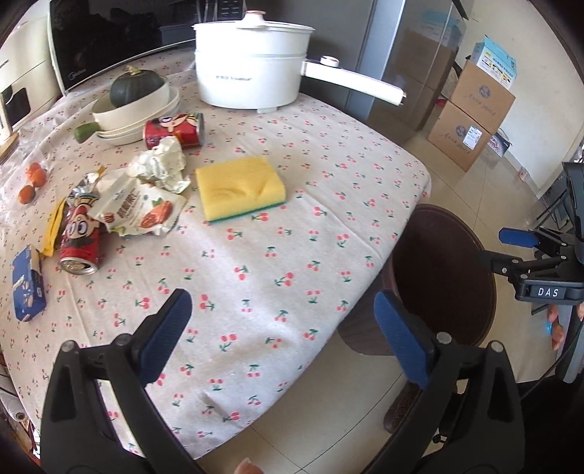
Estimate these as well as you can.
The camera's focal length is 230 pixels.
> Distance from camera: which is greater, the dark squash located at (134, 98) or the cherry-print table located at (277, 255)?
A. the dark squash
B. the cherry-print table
A.
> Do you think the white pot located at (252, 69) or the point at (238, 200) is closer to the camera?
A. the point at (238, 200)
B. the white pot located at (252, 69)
A.
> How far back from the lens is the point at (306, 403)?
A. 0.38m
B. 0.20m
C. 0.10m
A.
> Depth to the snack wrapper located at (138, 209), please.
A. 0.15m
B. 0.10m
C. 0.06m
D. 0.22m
D.
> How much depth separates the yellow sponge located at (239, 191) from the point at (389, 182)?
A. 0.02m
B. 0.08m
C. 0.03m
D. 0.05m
B.
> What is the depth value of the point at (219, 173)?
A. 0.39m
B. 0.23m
B.
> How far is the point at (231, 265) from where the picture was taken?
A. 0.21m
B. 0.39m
A.
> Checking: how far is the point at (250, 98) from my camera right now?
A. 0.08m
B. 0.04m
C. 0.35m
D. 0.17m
C.
